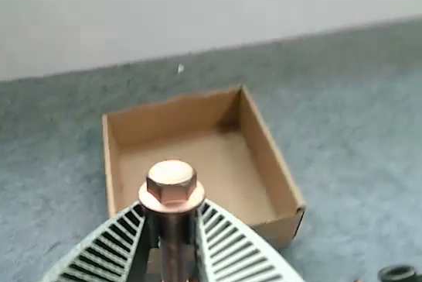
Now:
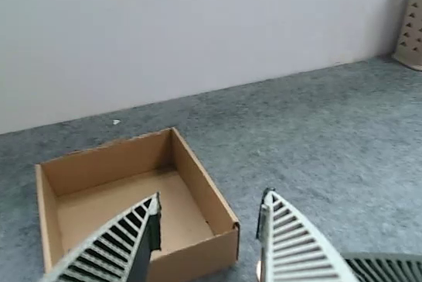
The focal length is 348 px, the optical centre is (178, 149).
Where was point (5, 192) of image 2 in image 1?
[71, 135]
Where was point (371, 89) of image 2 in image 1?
out of view
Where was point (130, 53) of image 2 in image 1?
out of view
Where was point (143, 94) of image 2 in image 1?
[209, 39]
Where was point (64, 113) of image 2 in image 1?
[127, 55]
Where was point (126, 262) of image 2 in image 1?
on the gripper
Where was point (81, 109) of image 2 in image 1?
[144, 52]
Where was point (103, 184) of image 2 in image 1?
[164, 138]
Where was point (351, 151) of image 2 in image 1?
out of view
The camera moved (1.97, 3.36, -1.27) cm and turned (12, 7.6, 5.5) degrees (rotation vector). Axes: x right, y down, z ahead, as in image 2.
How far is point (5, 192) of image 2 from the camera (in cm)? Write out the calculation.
Match in image 1: (71, 135)
Lens distortion: small
With the camera's turn undone = (71, 135) rotated by (-12, -7.6, -5.5) degrees = (18, 223)
Disparity in y = 223 - 192 = 31 px
Pixels from centre = 223 - 149 = 74 px
Depth = (focal length · move down - pixels from centre · move ahead) / disparity = (348 · 3.36 - 74 · (-1.27)) / 31 = (1169.28 - (-93.98)) / 31 = 1263.26 / 31 = 40.8 cm
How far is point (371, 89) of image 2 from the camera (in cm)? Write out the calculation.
Match in image 1: out of view, so can't triangulate
Depth by eye ≈ 52.8 cm
